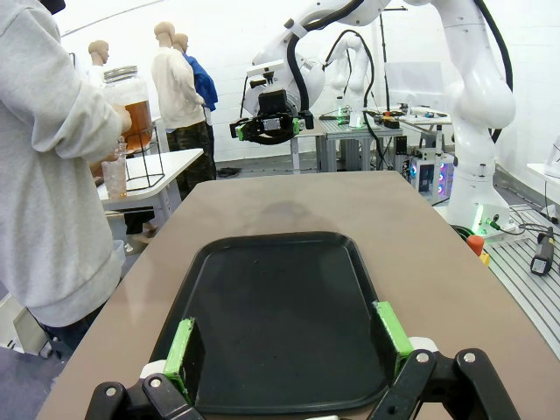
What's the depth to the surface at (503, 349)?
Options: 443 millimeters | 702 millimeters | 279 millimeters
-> 279 millimeters
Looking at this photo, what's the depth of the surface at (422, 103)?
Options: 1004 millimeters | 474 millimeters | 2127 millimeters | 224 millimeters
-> 2127 millimeters
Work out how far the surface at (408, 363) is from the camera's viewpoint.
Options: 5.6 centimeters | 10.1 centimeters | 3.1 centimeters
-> 10.1 centimeters
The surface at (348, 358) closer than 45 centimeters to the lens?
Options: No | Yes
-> Yes
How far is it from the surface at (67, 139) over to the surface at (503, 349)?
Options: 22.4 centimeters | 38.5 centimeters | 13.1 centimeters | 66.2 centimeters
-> 66.2 centimeters
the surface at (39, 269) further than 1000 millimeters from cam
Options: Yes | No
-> No
